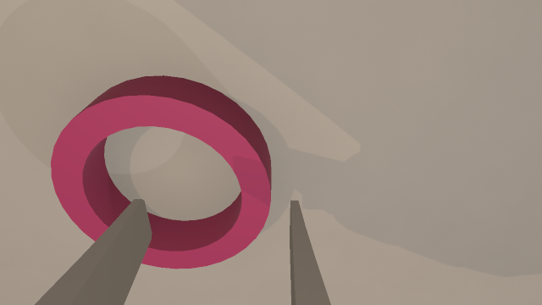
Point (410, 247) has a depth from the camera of 215 millimeters.
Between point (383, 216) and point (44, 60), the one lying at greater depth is point (383, 216).
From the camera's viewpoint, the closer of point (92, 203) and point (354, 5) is point (354, 5).
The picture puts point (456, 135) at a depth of 173 millimeters.
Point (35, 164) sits 185 millimeters from the camera.
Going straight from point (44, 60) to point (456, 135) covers 201 millimeters.
